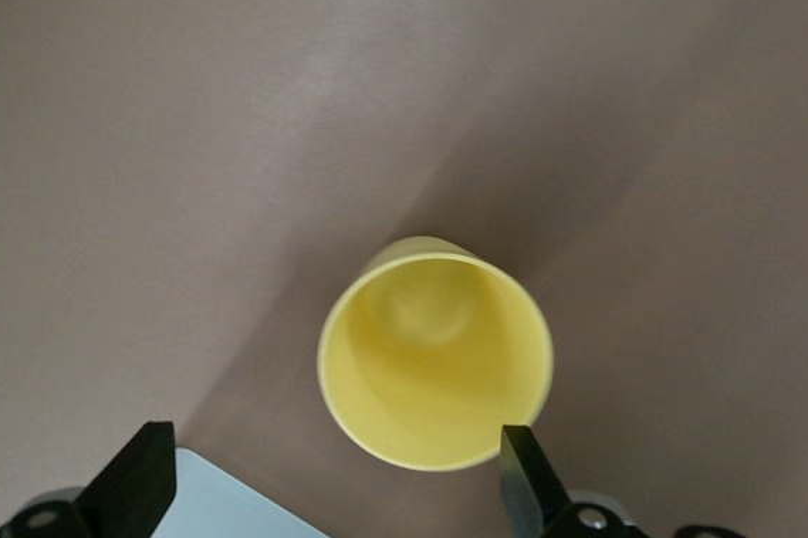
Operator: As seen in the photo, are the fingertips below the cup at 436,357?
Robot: Yes.
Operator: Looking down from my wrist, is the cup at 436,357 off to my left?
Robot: No.
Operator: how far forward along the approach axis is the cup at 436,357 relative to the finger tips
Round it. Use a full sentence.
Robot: Along the tool axis, the cup at 436,357 sits beyond the tool tip by 0.09 m.
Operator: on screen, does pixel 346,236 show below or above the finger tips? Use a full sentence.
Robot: Pixel 346,236 appears above the finger tips in the image.
